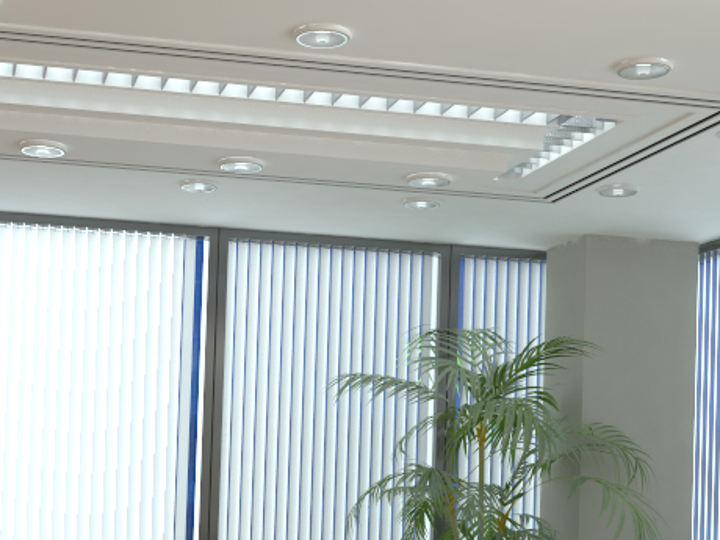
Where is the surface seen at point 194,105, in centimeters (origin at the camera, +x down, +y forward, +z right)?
(-73, 630, -74)

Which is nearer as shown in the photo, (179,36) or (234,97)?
(179,36)

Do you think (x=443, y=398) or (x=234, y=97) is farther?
(x=443, y=398)

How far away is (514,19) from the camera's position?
5.33 m

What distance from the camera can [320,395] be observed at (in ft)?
30.6

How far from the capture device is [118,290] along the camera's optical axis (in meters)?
9.05

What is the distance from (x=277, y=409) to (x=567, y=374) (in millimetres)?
1924

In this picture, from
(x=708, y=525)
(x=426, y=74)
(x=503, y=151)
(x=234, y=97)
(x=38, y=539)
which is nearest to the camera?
(x=426, y=74)

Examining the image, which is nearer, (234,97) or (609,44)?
(609,44)

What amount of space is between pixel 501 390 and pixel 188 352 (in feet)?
7.01

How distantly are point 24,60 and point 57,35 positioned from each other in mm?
396

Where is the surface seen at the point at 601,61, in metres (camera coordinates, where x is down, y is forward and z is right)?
(-0.81, 5.80, 0.95)

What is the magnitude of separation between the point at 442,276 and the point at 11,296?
291 centimetres

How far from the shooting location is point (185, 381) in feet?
29.8

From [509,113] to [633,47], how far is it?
1112 mm

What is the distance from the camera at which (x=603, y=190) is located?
7.93 metres

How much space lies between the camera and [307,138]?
6.56m

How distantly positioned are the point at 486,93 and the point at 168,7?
1.63 m

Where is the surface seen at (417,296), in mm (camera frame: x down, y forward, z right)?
(190, 9646, 387)

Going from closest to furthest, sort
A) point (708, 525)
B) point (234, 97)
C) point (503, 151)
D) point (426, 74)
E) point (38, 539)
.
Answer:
point (426, 74) → point (234, 97) → point (503, 151) → point (38, 539) → point (708, 525)

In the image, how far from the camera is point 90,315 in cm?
896

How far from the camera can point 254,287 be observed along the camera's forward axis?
9316 millimetres

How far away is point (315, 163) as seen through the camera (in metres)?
6.71
